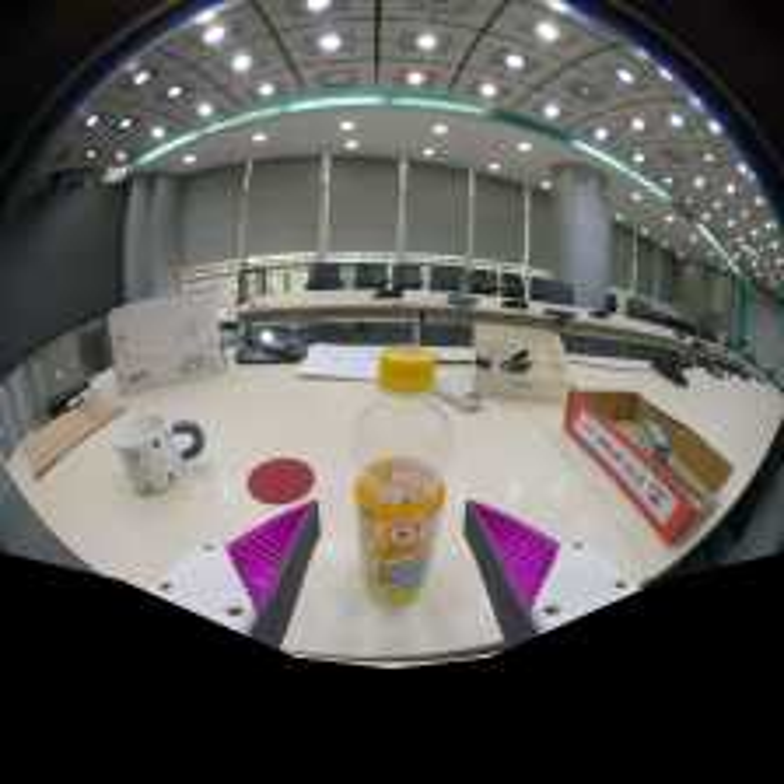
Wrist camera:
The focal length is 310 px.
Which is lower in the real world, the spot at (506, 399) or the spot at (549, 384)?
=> The spot at (506, 399).
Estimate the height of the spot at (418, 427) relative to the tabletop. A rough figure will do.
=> 17 centimeters.
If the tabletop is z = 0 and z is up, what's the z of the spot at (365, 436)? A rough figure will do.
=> 16 centimeters.
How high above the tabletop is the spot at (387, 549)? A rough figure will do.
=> 8 centimeters.
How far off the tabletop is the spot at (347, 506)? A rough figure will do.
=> 0 centimeters.
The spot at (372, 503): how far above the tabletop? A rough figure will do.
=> 12 centimeters.
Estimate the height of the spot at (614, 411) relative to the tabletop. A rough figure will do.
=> 2 centimeters.
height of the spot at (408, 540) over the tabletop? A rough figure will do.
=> 10 centimeters.
